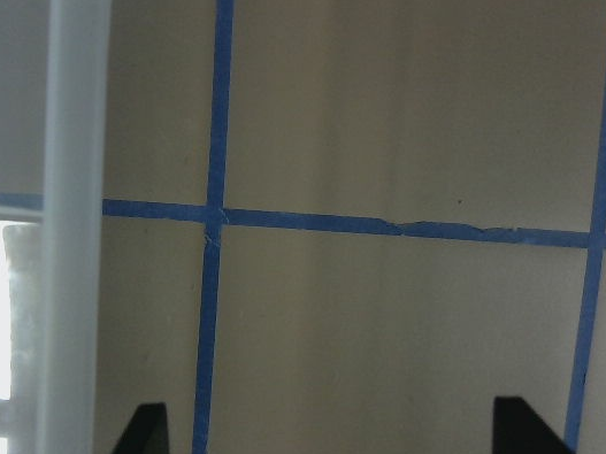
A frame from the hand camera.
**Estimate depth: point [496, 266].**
Roughly 13.3 in from the viewpoint.

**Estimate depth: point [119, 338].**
Roughly 13.0 in from the viewpoint.

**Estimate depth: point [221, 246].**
Roughly 12.9 in from the viewpoint.

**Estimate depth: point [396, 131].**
Roughly 12.8 in from the viewpoint.

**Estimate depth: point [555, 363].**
Roughly 13.7 in from the viewpoint.

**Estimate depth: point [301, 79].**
Roughly 12.5 in from the viewpoint.

